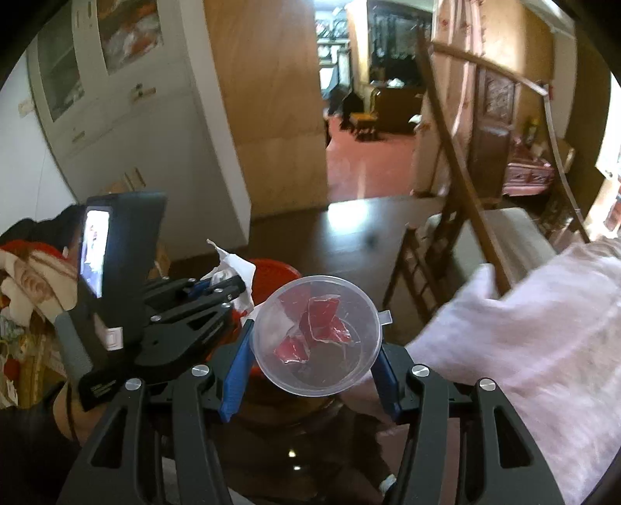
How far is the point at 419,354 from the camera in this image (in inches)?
6.71

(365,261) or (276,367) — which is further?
(365,261)

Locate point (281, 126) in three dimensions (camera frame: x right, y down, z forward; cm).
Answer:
(-16.9, -76.5, 116.3)

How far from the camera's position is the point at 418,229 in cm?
66.5

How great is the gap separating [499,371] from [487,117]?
670mm

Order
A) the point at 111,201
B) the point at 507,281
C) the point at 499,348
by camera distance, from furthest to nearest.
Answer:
the point at 507,281, the point at 499,348, the point at 111,201

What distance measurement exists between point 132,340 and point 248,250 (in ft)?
4.119

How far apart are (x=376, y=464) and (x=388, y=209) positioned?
4.627 feet

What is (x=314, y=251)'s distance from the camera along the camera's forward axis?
4.211 feet

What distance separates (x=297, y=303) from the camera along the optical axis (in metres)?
0.117

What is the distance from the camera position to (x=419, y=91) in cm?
232.3

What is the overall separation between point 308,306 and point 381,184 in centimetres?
199.4

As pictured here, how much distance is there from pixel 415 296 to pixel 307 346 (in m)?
0.645

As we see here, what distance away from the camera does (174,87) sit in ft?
1.900

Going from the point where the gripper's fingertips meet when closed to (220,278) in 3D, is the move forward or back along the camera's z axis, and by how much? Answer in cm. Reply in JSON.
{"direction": "forward", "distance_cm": 7.6}

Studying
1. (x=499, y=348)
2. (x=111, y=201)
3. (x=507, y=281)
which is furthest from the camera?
(x=507, y=281)

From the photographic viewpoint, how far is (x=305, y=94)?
103.9cm

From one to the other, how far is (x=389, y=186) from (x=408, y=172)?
38.5 cm

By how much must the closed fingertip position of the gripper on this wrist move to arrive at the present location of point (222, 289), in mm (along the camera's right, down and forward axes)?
(-73, -16, 54)

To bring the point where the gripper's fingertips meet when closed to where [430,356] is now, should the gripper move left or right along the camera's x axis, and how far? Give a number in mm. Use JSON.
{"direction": "right", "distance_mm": 87}

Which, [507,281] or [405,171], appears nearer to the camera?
[507,281]

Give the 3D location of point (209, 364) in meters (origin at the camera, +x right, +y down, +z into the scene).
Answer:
(-0.041, 0.040, 0.083)

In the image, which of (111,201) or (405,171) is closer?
(111,201)

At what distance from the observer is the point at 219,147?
2.917 ft

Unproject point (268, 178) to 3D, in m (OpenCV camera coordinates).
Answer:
(-0.266, -0.531, 1.398)

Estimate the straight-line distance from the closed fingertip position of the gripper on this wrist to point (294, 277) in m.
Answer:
0.279

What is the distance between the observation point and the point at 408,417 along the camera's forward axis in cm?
6.1
